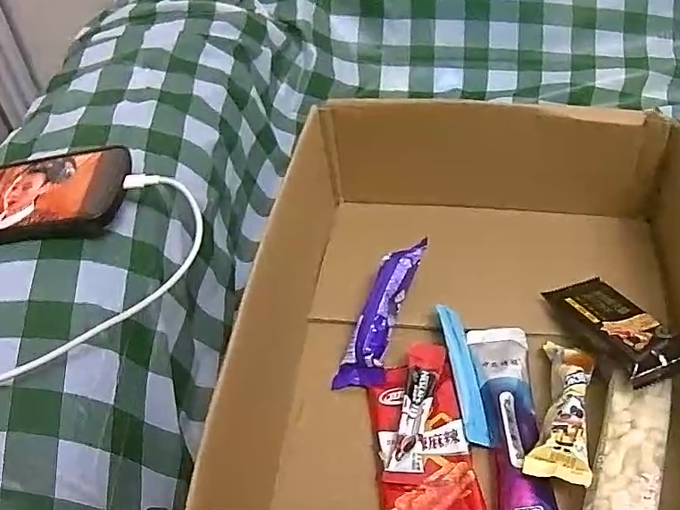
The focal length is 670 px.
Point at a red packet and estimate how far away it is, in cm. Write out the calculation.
Position in the image: (432, 493)
Edges: (378, 459), (469, 449)
Size in pixels = sqrt((469 - 378)^2 + (459 - 449)^2) = 92 px
Actual size: about 5.4 cm
Distance from the camera = focal length * actual size / size in pixels = 670 * 5.4 / 92 = 39.3 cm
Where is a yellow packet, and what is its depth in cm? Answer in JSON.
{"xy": [561, 453], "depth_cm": 36.5}
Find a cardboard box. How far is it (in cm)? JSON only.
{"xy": [526, 199], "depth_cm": 52.7}
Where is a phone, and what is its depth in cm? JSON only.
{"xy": [70, 195], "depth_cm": 37.0}
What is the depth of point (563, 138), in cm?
47.7
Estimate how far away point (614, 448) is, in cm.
36.7
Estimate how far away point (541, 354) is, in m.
0.45
